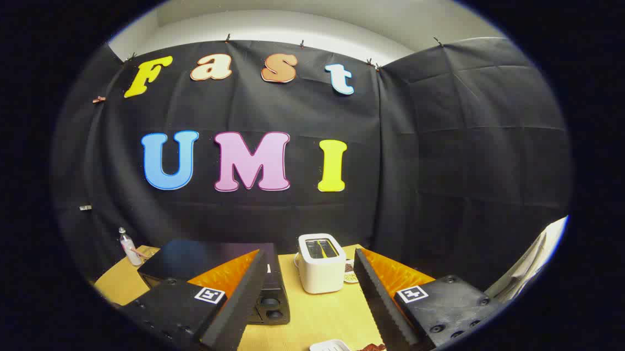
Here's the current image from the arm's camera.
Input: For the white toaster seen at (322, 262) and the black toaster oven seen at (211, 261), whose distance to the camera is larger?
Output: the white toaster
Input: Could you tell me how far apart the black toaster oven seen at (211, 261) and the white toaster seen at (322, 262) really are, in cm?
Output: 27 cm
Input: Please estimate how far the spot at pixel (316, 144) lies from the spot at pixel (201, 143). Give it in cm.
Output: 58 cm
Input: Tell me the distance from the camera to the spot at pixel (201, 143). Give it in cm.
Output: 71 cm
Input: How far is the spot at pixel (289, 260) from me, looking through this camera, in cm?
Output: 66 cm
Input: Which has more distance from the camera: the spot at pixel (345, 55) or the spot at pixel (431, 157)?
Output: the spot at pixel (345, 55)
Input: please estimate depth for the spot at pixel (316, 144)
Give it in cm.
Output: 93 cm
